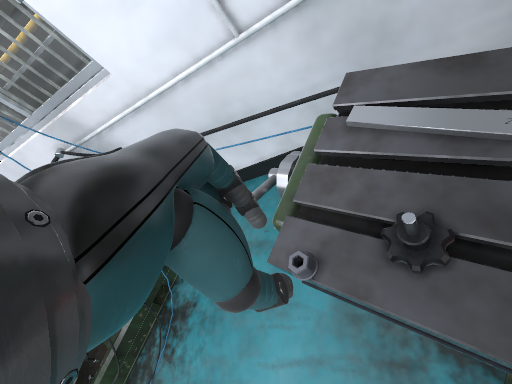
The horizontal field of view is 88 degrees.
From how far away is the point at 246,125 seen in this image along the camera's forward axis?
1484 millimetres

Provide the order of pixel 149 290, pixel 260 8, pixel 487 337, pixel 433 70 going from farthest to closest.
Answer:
pixel 260 8
pixel 433 70
pixel 487 337
pixel 149 290

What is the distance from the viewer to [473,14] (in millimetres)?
978

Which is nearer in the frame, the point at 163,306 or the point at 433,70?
the point at 433,70

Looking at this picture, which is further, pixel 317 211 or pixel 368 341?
pixel 368 341

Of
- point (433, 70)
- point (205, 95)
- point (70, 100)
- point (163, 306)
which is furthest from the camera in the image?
point (163, 306)

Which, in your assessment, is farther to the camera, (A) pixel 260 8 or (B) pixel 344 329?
(B) pixel 344 329

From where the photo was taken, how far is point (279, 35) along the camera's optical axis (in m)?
1.064

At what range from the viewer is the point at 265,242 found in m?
1.588

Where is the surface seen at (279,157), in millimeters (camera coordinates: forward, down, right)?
(1693, -221, 150)

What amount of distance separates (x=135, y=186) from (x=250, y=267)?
5.8 centimetres

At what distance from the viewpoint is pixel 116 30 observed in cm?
106.8

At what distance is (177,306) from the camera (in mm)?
1729

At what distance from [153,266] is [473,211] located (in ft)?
0.714

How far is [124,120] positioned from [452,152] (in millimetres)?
1594

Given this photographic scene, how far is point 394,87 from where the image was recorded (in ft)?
0.910

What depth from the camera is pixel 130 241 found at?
63 millimetres

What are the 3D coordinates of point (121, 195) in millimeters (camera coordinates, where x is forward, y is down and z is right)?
(67, 1, -34)

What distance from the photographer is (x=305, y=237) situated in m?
0.252

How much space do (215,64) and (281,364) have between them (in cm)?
139.7

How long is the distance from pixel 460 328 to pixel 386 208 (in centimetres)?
9.4

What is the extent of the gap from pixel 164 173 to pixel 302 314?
4.440ft

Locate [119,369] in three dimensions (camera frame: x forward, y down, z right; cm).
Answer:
(157.7, 105.8, -81.4)
